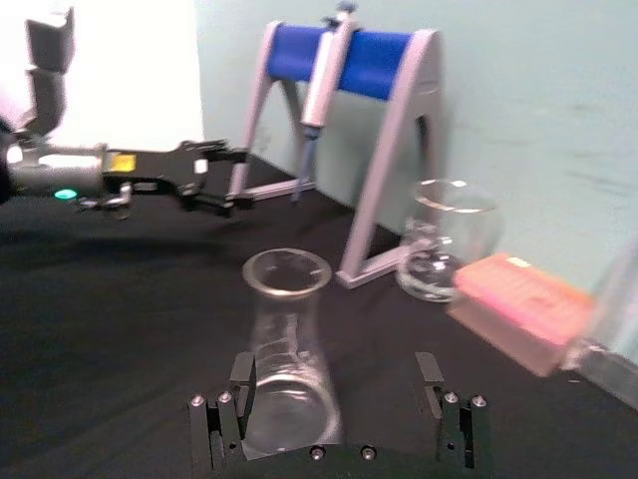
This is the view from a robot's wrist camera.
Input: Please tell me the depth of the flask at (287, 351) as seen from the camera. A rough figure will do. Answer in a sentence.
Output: It's 0.22 m away.
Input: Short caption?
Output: Robot arm at a lab bench with glassware
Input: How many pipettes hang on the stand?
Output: One pipette hangs on the stand.
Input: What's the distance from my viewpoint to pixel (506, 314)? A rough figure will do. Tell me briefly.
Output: Somewhere near 0.37 m.
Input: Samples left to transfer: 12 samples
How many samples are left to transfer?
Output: 12 samples
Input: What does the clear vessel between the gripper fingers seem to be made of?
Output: It seems to be made of clear glass.
